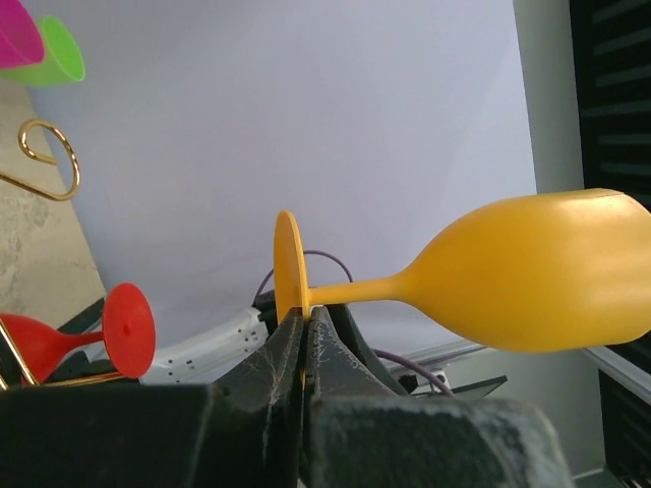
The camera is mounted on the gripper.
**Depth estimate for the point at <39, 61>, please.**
19.3 inches from the camera.

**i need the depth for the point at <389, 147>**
31.6 inches.

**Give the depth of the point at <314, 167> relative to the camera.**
Its depth is about 31.7 inches.

